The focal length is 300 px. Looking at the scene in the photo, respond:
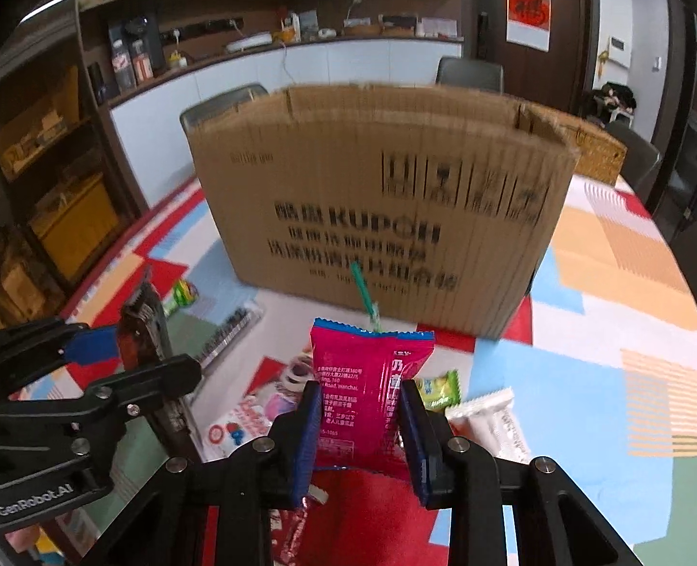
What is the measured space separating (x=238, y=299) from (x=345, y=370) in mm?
178

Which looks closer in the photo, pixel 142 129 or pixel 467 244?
pixel 467 244

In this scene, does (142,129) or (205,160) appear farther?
(142,129)

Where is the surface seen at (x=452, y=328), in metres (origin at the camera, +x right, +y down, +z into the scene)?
(0.076, 0.033, 0.206)

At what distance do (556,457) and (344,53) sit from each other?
2.199 metres

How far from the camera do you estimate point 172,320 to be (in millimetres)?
247

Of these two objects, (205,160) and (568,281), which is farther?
(568,281)

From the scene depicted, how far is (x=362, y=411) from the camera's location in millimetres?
103

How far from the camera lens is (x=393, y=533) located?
122 mm

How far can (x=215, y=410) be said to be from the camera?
18.5cm

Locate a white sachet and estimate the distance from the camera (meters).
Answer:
(495, 423), 0.140 meters

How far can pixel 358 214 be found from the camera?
162 millimetres

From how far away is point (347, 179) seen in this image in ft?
0.482

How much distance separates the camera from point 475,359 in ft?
0.640

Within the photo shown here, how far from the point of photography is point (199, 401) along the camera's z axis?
19.1 cm

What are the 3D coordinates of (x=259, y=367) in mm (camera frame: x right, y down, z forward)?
(-66, 62, 207)

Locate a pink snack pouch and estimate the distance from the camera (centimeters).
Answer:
[368, 401], 10.3 centimeters

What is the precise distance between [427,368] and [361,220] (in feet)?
0.360

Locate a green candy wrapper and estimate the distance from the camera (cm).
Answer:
[440, 387], 17.1 cm

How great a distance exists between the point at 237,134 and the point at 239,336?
0.491ft
